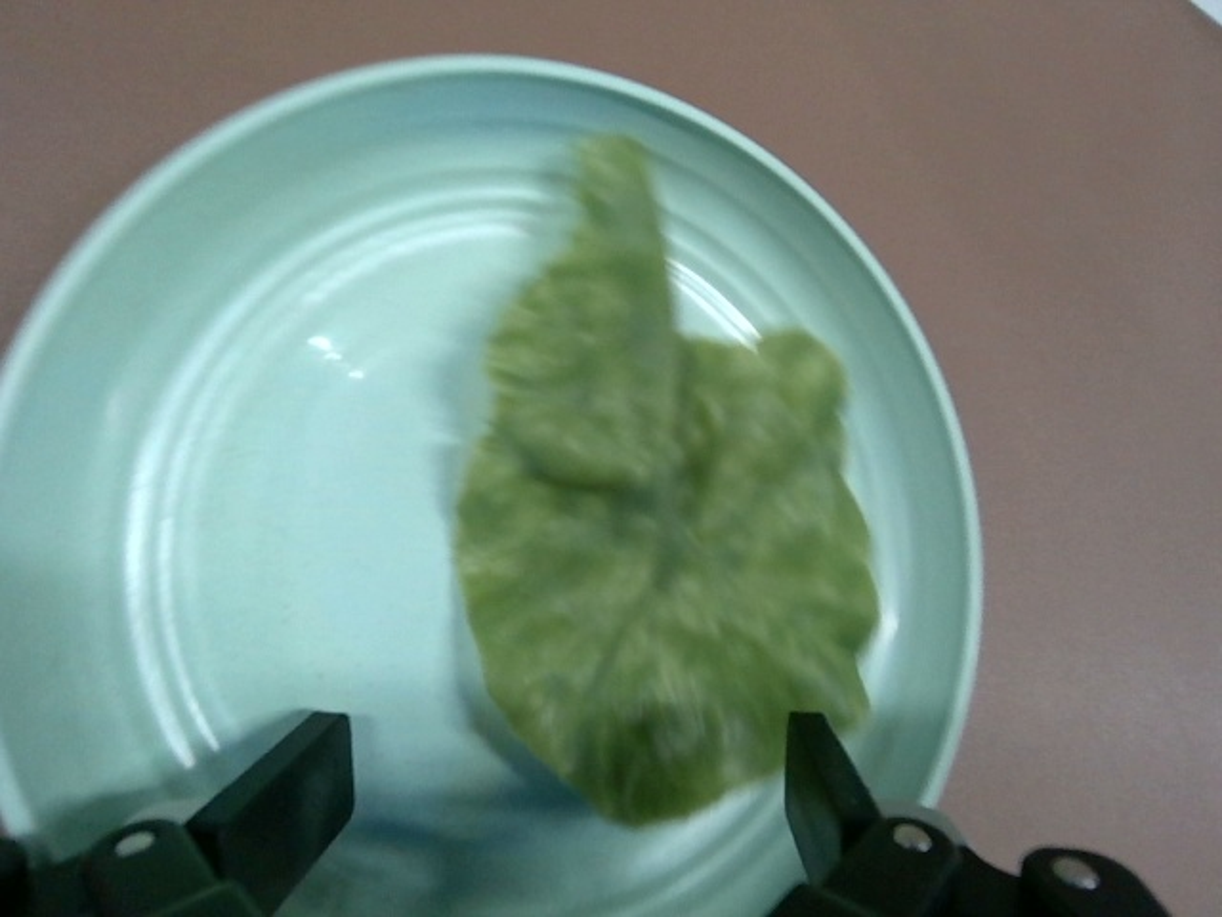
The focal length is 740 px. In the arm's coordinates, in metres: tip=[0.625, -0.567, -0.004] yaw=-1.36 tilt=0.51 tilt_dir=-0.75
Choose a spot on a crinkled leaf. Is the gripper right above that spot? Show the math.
Crinkled leaf: at (669, 587)
Where the gripper would land: (570, 746)
Gap right in the picture: about 0.019 m
Gap up in the picture: about 0.034 m
Picture right, in the arm's axes = (cos(yaw), sin(yaw)) = (cos(-1.36), sin(-1.36)) = (0.209, -0.978)
Picture up, in the arm's axes = (-sin(yaw), cos(yaw)) = (0.978, 0.209)
Move = gap right * picture right + gap up * picture up = 0.019 * (0.209, -0.978) + 0.034 * (0.978, 0.209) = (0.037, -0.011) m
Target = tip + move = (0.625, -0.567) + (0.037, -0.011) = (0.662, -0.578) m
Length of the move = sqrt(0.037^2 + (-0.011)^2) = 0.039 m
Lined up (within 0.02 m)? 0.039 >= 0.02, so no
